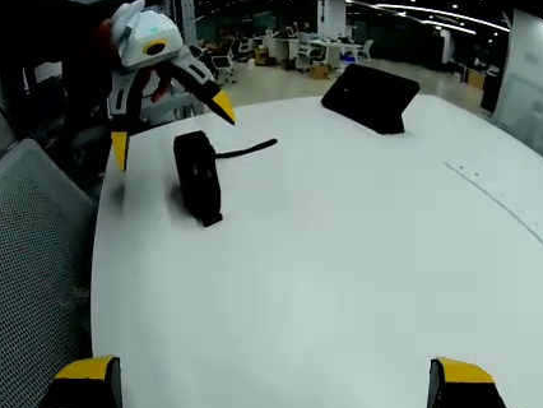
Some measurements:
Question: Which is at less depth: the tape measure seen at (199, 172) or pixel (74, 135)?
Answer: The tape measure seen at (199, 172).

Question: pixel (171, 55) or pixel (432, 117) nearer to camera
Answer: Pixel (171, 55).

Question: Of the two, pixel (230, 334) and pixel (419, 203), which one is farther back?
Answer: Pixel (419, 203).

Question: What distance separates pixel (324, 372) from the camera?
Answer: 168mm.

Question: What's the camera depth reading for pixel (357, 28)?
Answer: 4848mm.

